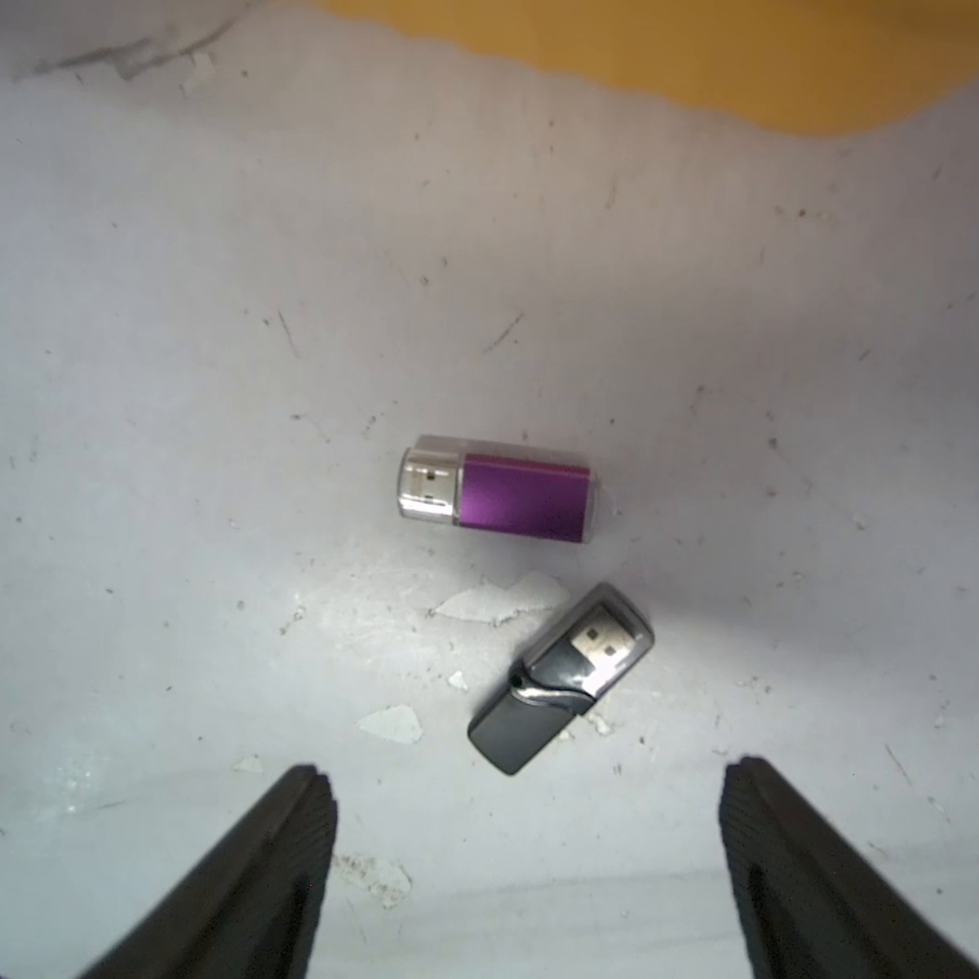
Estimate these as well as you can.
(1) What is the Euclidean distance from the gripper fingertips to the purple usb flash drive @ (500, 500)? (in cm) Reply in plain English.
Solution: The fingertips are 6 cm from the purple usb flash drive @ (500, 500).
